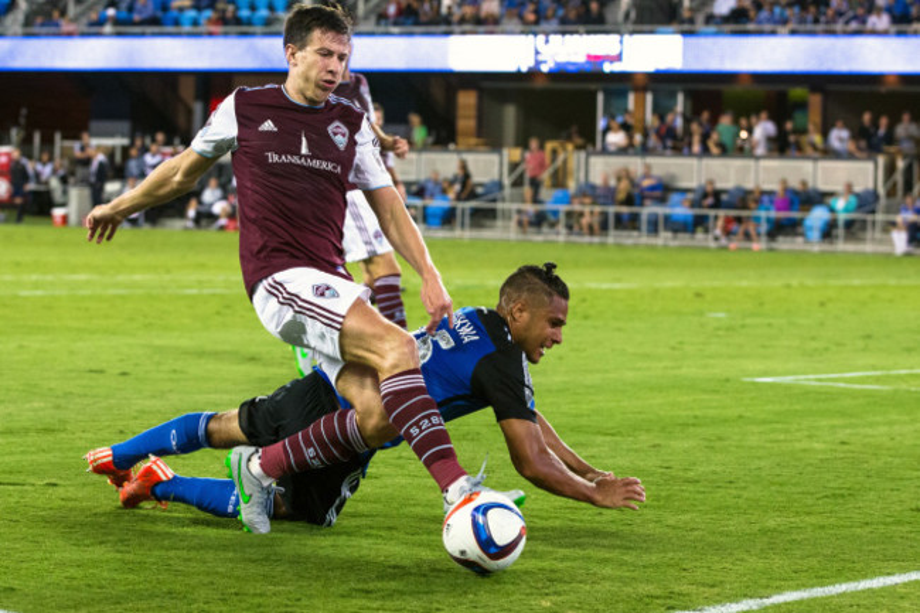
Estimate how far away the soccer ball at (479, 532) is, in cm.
557.8
